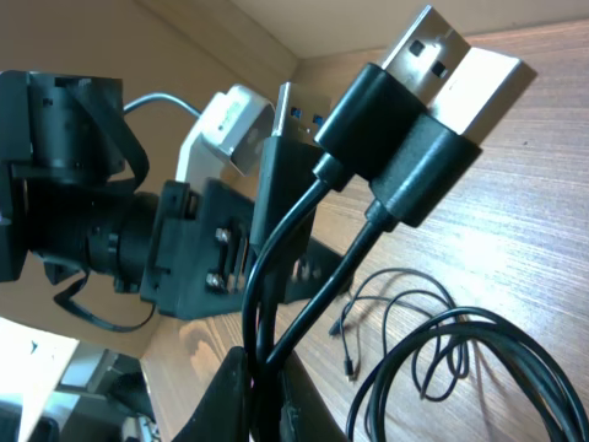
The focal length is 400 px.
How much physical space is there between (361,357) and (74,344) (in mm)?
1931

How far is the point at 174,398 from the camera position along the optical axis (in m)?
0.728

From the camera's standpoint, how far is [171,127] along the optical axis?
79.7 cm

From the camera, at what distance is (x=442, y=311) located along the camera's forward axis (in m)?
0.404

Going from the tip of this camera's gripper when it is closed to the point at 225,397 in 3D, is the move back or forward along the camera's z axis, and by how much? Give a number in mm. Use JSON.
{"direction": "back", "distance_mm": 28}

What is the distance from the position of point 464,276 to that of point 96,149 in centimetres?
34.7

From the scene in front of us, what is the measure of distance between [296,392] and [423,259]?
0.401 metres

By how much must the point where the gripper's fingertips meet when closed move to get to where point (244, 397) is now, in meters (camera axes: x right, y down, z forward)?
(-0.001, -0.004, -0.025)

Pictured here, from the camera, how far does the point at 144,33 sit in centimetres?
72.8

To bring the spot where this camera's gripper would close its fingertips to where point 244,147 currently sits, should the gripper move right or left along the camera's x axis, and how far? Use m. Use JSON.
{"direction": "left", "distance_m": 0.022}

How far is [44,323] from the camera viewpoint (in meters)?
0.792

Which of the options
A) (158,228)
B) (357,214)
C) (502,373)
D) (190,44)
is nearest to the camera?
(158,228)

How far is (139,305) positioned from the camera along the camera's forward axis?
871 mm

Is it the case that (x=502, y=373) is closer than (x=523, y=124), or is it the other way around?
(x=502, y=373)

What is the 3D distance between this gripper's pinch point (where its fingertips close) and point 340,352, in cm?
40.8

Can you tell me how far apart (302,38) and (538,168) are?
0.541 m

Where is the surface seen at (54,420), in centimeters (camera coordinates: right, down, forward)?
(-146.4, 121.8, 230.6)

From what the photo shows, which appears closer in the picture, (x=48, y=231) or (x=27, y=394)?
(x=48, y=231)

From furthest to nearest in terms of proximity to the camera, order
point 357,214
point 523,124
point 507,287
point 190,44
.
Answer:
point 190,44 > point 357,214 > point 523,124 > point 507,287

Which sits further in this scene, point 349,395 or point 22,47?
point 22,47

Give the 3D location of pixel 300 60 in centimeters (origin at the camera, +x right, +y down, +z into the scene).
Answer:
(1.1, -35.4, 88.1)

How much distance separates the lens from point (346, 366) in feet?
1.513

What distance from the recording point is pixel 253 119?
0.230 m

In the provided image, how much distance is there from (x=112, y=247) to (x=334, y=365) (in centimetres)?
34.0

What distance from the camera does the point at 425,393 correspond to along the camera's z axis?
1.259 ft

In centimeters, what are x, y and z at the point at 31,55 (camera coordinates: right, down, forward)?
(-46.5, -29.2, 66.3)

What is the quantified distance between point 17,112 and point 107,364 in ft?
8.688
